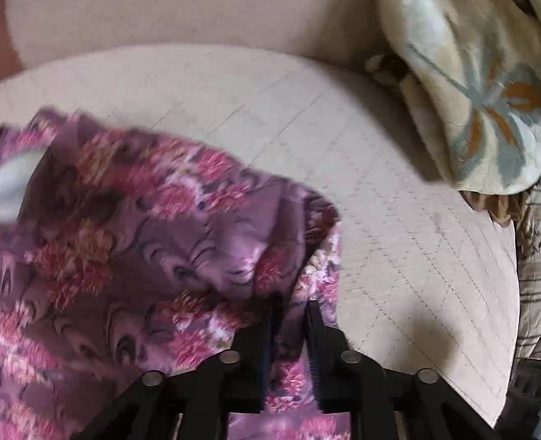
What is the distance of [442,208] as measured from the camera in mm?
215

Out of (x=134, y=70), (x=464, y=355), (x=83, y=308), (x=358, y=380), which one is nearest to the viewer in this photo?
(x=358, y=380)

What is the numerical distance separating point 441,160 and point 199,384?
242 mm

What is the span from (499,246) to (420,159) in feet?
0.635

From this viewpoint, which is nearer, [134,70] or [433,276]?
[134,70]

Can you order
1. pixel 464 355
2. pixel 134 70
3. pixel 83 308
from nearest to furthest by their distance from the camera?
pixel 83 308 < pixel 134 70 < pixel 464 355

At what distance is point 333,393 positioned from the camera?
0.062 m

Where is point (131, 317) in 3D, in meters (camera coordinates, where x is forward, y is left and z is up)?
(0.102, 0.067, -0.045)

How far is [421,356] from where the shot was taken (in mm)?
175

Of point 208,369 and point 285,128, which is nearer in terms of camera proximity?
point 208,369

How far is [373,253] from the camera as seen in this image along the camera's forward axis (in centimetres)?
18.0

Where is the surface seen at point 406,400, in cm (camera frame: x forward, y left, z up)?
(5.5, -4.2, -5.5)

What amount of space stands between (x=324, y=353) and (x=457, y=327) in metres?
0.223

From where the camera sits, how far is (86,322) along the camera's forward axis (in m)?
0.097

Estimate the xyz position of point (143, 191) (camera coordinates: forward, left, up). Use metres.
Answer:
(0.113, 0.062, 0.015)

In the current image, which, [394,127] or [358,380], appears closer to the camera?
[358,380]

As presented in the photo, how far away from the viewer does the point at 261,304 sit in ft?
0.369

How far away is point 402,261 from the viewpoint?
0.612 ft

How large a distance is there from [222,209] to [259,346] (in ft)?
0.221

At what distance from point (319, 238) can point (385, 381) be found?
75 mm

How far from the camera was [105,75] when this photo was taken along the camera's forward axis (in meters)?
0.154

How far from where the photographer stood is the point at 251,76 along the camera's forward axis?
0.190 meters

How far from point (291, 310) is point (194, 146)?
0.095 m
